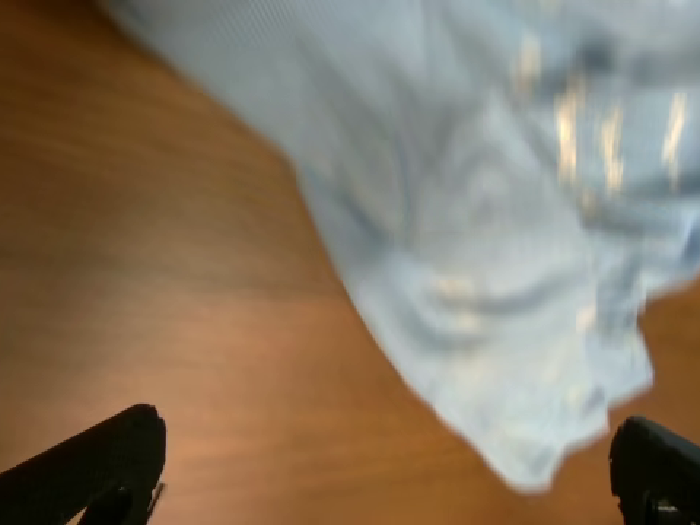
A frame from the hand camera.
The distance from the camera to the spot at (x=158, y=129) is 0.15m.
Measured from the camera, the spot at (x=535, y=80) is 0.17m away.
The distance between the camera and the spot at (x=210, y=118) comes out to 0.15m.
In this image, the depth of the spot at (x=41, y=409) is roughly 0.19m.
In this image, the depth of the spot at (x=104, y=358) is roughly 0.19m.
